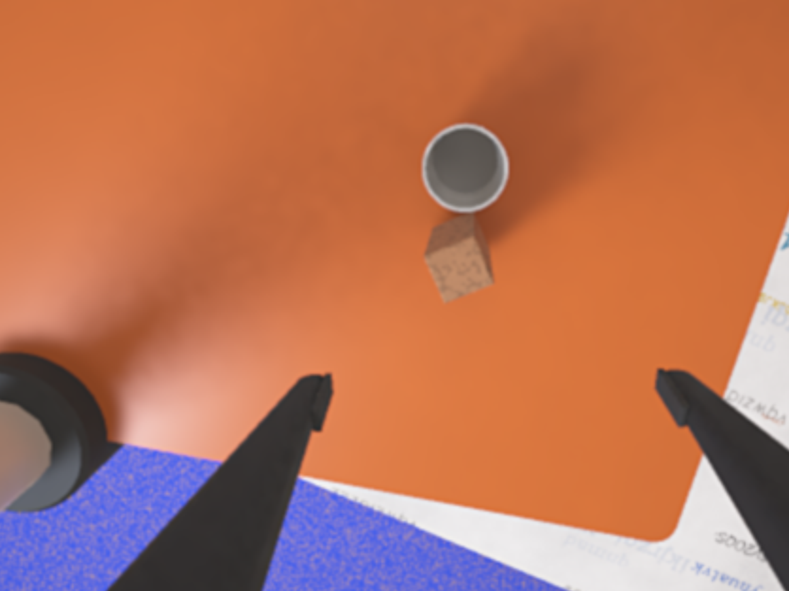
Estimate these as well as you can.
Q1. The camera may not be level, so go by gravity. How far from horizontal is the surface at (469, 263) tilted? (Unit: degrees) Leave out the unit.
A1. 0

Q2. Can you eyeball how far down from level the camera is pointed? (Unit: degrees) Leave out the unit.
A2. 72

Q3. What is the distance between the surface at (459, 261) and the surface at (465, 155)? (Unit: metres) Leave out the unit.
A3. 0.07

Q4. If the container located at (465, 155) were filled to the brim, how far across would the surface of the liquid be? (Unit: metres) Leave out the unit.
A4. 0.03

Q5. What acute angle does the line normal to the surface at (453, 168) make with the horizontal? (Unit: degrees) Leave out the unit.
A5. 90

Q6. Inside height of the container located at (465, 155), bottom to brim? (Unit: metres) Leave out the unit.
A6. 0.04

